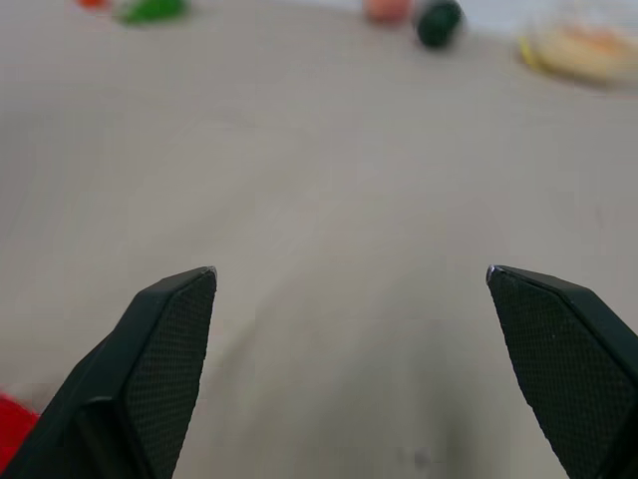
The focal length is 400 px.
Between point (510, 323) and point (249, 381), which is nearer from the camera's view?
point (510, 323)

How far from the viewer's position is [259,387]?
0.459 ft

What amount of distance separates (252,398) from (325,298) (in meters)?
0.06

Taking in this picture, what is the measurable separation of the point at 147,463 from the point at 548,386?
0.07m

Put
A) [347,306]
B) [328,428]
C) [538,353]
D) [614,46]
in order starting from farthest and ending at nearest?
[614,46] > [347,306] > [328,428] > [538,353]

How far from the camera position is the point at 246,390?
0.14m

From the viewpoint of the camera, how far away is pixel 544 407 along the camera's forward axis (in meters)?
0.08

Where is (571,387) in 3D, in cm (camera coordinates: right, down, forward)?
(4.6, 2.7, 7.1)

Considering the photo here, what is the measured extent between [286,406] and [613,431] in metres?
0.10

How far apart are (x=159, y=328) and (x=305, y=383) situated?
8.7 centimetres

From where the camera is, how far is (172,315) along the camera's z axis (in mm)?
75

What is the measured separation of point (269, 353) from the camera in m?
0.15

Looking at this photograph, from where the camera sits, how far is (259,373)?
5.73 inches

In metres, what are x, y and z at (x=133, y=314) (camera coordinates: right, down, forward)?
(-0.033, 0.014, 0.070)

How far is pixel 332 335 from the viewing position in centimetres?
16.1

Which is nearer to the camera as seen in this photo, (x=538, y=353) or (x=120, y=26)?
(x=538, y=353)

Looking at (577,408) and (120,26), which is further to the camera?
(120,26)

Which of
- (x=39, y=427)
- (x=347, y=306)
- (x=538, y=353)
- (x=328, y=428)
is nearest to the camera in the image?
(x=39, y=427)

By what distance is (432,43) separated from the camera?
478 millimetres

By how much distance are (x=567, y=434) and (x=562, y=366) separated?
1.2cm

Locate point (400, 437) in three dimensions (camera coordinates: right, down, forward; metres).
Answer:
(0.027, 0.065, 0.129)

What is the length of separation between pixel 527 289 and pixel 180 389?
2.95 inches

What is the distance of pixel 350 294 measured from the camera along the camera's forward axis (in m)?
0.17
